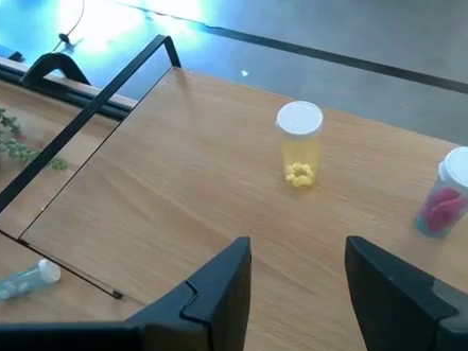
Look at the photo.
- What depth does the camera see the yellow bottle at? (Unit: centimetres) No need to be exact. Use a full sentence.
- The estimated depth of the yellow bottle from the camera is 20 centimetres.
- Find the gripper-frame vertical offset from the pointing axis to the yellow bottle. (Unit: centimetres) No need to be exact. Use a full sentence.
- Viewed through the wrist-mounted camera, the yellow bottle is displaced vertically from the gripper's boresight by 1 centimetre up.
